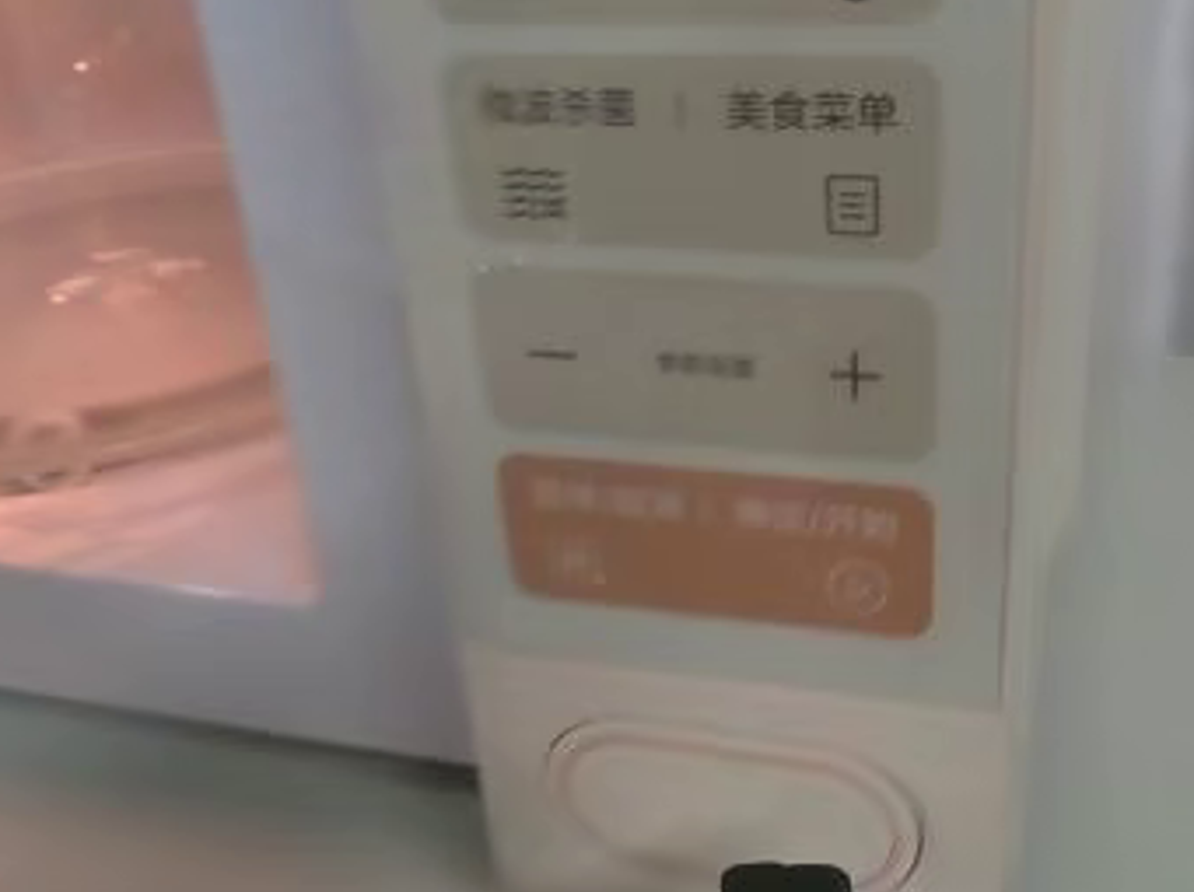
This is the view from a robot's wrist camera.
the button seen at x=761, y=365 major axis length: 58 mm
the button seen at x=761, y=365 observed depth: 170 mm
